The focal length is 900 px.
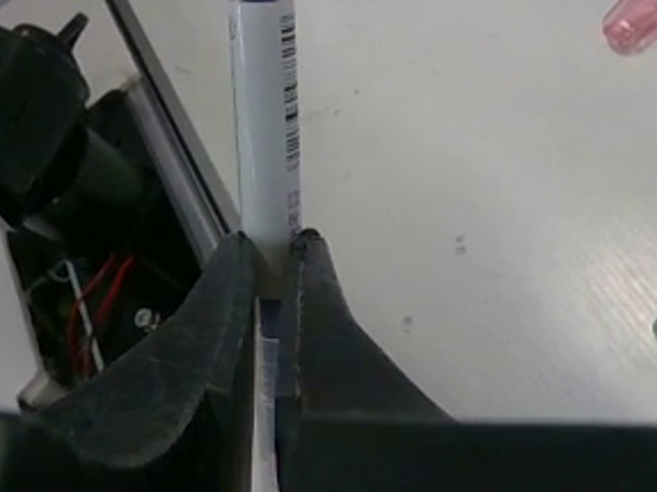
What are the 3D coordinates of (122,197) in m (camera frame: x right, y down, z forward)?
(-0.109, -0.026, 0.476)

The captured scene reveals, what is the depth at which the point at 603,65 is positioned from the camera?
0.40m

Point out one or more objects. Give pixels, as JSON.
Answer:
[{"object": "clear pen", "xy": [257, 14]}]

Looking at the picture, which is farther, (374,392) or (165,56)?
(165,56)

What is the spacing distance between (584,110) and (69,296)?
0.953ft

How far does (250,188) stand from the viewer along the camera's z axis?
0.449ft

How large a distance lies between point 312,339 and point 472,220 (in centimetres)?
30.7

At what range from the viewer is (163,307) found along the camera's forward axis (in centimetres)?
46.1

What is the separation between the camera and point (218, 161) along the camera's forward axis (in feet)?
1.64

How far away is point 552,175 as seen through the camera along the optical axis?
39.0 centimetres

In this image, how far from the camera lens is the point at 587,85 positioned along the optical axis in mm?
401

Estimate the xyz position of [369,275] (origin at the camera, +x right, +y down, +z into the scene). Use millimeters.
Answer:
(19, 13, 415)

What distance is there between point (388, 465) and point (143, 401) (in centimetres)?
5.2

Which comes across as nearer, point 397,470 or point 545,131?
point 397,470

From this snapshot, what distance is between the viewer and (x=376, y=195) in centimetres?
43.4

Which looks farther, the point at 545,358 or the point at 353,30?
the point at 353,30

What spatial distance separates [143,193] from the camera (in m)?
0.49

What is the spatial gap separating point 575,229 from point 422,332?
0.08 m
